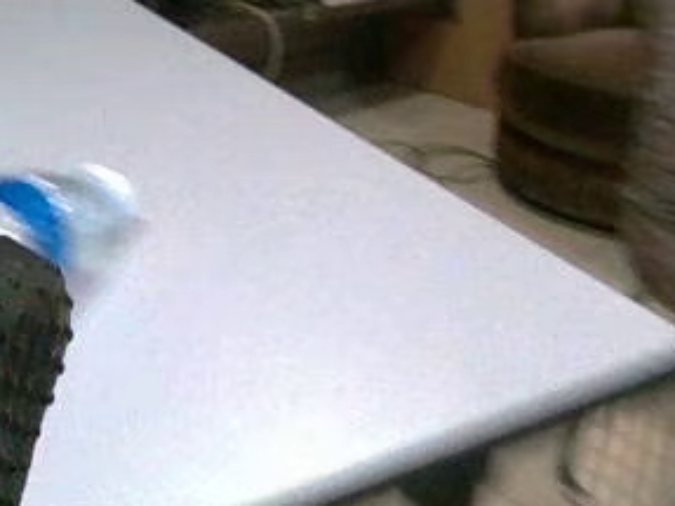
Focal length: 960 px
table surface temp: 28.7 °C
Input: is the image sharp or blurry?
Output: blurry, looks like motion blur
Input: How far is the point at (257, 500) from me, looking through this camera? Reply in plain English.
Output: Maybe 30.2 cm.
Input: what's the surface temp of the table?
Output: 28.7 °C
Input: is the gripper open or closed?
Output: can't tell from this view
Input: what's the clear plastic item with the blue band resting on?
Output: It's on the white tabletop.
